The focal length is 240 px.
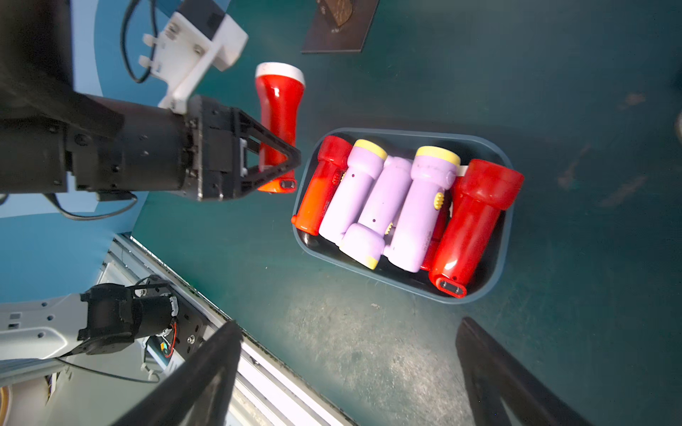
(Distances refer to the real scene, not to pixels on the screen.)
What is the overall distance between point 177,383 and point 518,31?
1.548 feet

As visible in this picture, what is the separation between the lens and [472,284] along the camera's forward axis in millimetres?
239

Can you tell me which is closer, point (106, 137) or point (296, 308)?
point (106, 137)

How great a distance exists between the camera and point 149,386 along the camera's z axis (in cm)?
44.6

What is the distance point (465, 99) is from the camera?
1.098 feet

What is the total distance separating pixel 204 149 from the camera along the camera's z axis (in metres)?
0.166

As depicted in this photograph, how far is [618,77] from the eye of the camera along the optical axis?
0.270 meters

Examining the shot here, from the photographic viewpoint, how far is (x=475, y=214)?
22.2 centimetres

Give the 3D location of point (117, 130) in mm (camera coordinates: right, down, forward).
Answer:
(-132, -40, 141)

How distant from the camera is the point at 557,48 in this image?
0.302 m

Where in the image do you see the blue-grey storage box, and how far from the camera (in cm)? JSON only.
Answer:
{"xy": [503, 225], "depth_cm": 22.8}

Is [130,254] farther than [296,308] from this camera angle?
Yes

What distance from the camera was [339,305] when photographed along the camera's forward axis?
0.339 m

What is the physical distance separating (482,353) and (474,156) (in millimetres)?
231

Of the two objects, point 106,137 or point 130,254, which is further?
point 130,254

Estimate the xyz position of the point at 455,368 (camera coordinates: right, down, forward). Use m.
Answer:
(0.130, 0.174, 0.268)

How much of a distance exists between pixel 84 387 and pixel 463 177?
84.2cm

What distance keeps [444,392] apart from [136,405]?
307 millimetres
